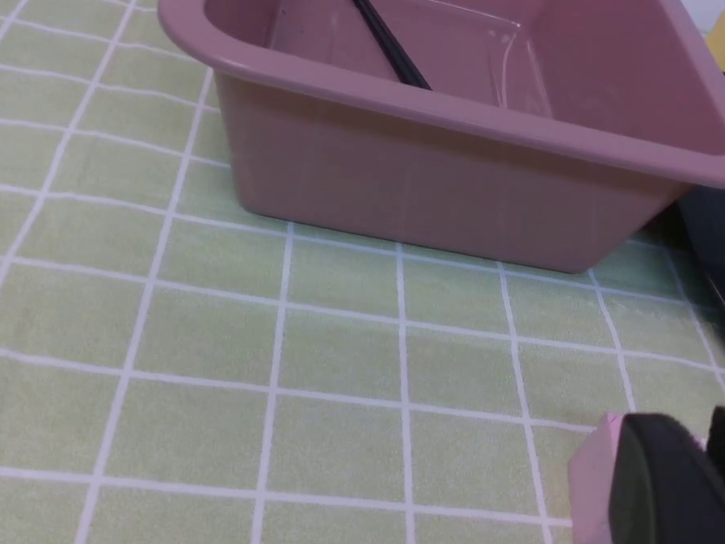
Input: Tell me whether the surface at (623, 221) is closer to the camera than the surface at (494, 63). Yes or no?
Output: yes
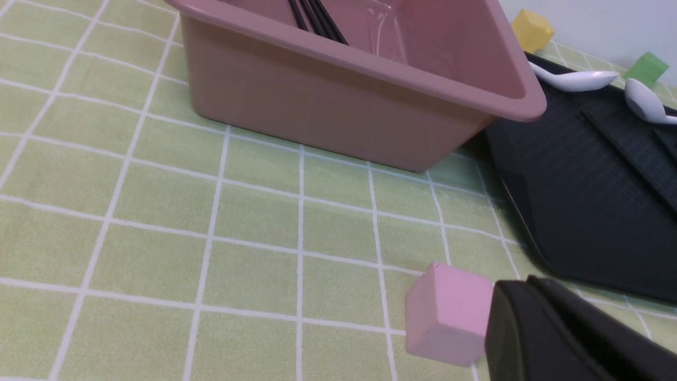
Input: Tell me whether the surface at (282, 345) is closer to the camera than the surface at (301, 164). Yes or no?
Output: yes
